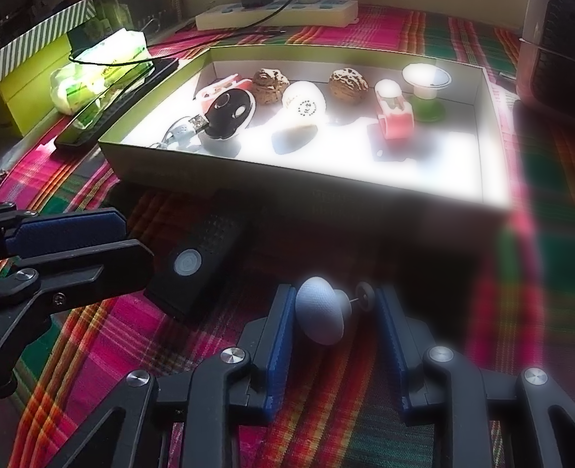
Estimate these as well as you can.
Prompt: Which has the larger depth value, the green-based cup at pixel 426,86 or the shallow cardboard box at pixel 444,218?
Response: green-based cup

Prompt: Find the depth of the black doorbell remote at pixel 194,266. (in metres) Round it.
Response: 0.13

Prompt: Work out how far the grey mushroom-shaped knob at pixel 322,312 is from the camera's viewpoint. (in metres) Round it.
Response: 0.11

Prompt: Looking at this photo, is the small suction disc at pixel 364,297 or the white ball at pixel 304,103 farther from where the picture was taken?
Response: white ball

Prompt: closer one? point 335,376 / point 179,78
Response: point 335,376

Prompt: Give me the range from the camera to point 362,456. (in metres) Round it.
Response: 0.10

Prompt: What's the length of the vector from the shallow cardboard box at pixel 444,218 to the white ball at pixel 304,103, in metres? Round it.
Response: 0.12

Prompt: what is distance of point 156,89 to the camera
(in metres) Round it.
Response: 0.22

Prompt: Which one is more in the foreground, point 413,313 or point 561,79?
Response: point 413,313

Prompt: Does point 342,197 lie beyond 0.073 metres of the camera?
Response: Yes

